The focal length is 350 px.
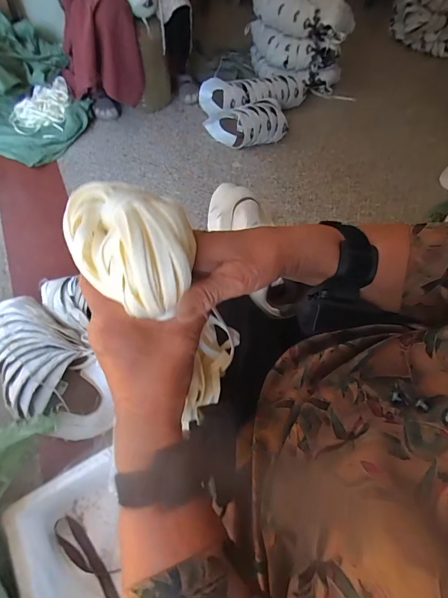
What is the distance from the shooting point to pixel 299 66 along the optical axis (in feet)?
5.212

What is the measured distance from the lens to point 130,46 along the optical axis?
126.1cm

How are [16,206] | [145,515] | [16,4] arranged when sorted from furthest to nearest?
[16,4], [16,206], [145,515]

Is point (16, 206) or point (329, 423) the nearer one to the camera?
point (329, 423)

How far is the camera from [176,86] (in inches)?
61.12

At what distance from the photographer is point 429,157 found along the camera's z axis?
1581 mm

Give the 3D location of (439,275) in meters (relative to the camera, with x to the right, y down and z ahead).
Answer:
(0.183, -0.021, 0.294)

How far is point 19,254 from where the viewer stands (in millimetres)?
1074

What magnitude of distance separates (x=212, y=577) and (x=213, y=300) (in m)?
0.174

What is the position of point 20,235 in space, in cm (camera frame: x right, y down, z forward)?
(-65.2, -20.8, 111.0)

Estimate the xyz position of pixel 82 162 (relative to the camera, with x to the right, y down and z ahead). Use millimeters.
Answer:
(-535, -521, 1293)

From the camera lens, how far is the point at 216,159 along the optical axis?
136.7 cm

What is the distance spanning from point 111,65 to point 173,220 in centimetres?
141.3

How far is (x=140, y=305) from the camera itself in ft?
0.790

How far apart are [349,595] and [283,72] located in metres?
1.812

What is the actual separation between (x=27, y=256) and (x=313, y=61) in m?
1.500

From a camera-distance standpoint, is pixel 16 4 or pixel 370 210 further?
pixel 16 4

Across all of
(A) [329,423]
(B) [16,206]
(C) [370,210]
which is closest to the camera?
(A) [329,423]

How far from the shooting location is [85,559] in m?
0.683

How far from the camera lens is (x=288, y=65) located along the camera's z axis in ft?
5.200

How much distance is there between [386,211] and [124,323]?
1299mm

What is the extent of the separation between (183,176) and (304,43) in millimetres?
863

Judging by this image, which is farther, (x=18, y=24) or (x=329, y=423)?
(x=18, y=24)
